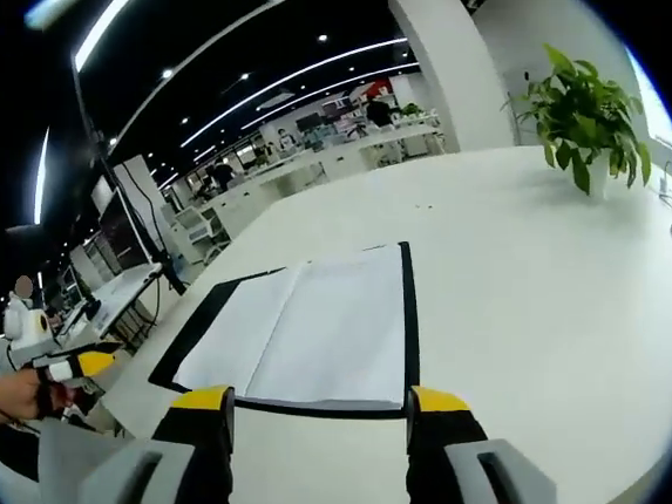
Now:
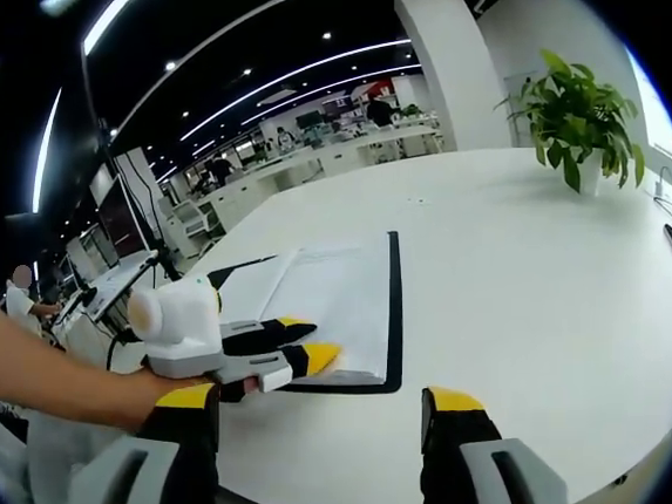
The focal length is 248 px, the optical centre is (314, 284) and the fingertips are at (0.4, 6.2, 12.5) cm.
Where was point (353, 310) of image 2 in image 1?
[366, 330]
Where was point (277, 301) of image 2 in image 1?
[287, 319]
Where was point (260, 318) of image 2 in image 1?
[271, 337]
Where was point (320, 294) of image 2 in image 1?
[332, 312]
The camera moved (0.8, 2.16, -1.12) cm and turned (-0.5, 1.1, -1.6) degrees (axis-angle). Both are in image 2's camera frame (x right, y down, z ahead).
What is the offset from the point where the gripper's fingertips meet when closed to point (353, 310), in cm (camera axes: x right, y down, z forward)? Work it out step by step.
Same point in image 1: (366, 330)
Lens distortion: small
Corrected for the turn = (366, 330) rotated by (0.5, -1.1, 1.6) degrees = (360, 329)
Shift in y = 329 - 310 = 19 px
Pixels from centre = 329 - 284 = 45 px
Depth = (focal length × move down - pixels from centre × move ahead) / shift = (248 × 2.16 - 45 × (-1.12)) / 19 = (535.68 - (-50.4)) / 19 = 586.08 / 19 = 30.8 cm
Right of the camera = (x - centre x) × depth / focal length = (353 - 314) × 30.8 / 248 = 4.8 cm
Down from the camera = (y - centre y) × depth / focal length = (310 - 284) × 30.8 / 248 = 3.2 cm
From the fingertips = (right, down, depth) - fingertips = (4.8, 3.2, 30.8) - (0.4, 6.2, 12.5) = (4.4, -3.0, 18.3) cm
Between the fingers? no
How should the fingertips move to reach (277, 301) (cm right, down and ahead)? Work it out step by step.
Same point in image 1: (287, 319)
Lens distortion: small
Corrected for the turn = (287, 319) rotated by (0.5, -1.1, 1.6) degrees = (281, 316)
Shift in y = 316 - 301 = 15 px
Pixels from centre = 316 - 284 = 32 px
Depth = (focal length × move down - pixels from centre × move ahead) / shift = (248 × 2.16 - 32 × (-1.12)) / 15 = (535.68 - (-35.84)) / 15 = 571.52 / 15 = 38.1 cm
Right of the camera = (x - centre x) × depth / focal length = (277 - 314) × 38.1 / 248 = -5.7 cm
Down from the camera = (y - centre y) × depth / focal length = (301 - 284) × 38.1 / 248 = 2.6 cm
From the fingertips = (right, down, depth) - fingertips = (-5.7, 2.6, 38.1) - (0.4, 6.2, 12.5) = (-6.1, -3.6, 25.6) cm
Between the fingers? no
